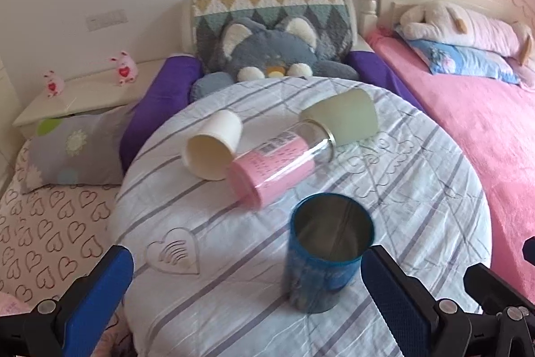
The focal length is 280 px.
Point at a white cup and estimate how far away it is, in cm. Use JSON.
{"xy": [213, 145], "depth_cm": 35.1}
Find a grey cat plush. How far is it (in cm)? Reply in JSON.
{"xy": [269, 52], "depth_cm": 94.7}
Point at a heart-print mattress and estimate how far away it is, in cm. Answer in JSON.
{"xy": [41, 228], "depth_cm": 86.3}
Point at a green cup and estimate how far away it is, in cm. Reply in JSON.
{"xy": [344, 118], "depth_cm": 36.2}
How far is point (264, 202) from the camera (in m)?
0.30
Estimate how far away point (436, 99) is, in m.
0.73
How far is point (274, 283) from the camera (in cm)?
26.6
